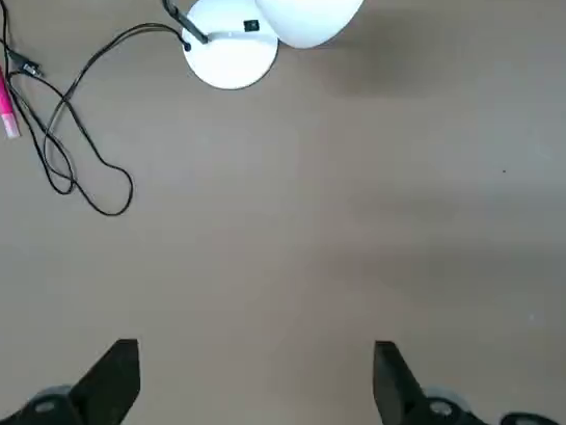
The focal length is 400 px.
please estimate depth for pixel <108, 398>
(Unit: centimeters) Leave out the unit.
11.6
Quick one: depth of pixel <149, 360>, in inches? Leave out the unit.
25.4
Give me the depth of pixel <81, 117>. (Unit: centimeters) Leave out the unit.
61.1
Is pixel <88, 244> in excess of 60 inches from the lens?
no
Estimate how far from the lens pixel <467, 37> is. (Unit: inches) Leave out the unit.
22.2
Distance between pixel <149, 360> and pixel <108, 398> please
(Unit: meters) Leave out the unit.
0.586
